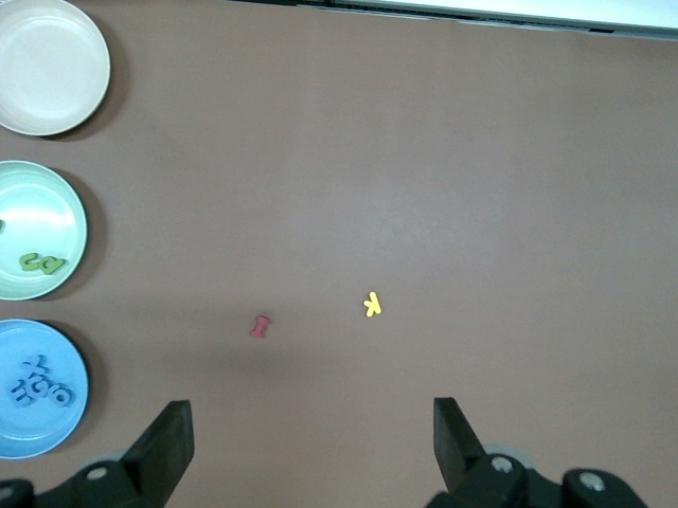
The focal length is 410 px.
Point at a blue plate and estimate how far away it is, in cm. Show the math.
Pixel: (43, 373)
Endpoints: (43, 324), (43, 452)
Size in pixels = 452 - 324 = 128 px
Physical size ~ 18.1 cm
Distance from the camera = focal length * physical size / size in pixels = 410 * 18.1 / 128 = 58.0 cm
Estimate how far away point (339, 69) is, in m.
0.612
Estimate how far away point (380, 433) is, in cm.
61.3
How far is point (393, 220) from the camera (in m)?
0.614
